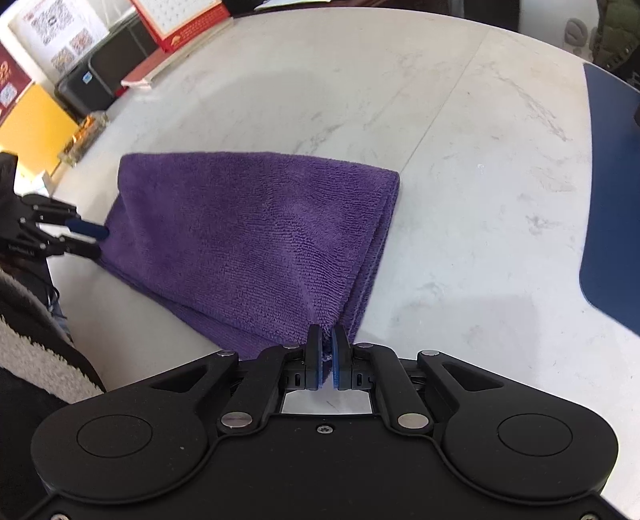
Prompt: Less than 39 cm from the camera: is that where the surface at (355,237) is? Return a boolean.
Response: true

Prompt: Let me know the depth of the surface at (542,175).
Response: 17.9 cm

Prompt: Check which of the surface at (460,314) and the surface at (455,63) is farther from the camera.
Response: the surface at (455,63)

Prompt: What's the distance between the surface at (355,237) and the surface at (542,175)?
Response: 16.1 cm

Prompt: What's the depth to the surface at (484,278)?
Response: 16.4 cm

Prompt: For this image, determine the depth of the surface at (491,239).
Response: 17.2 cm

